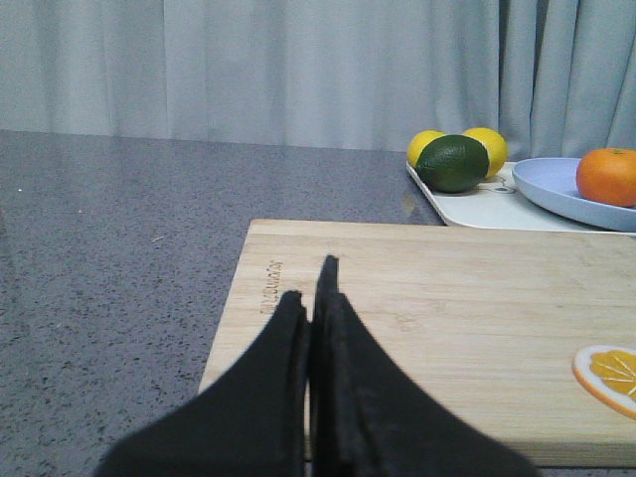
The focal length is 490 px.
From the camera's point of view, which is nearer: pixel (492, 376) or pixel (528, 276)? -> The nearer one is pixel (492, 376).
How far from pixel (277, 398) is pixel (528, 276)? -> 312 millimetres or so.
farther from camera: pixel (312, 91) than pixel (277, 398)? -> Yes.
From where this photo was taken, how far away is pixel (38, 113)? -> That's 755 millimetres.
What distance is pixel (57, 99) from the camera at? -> The depth is 747 millimetres.
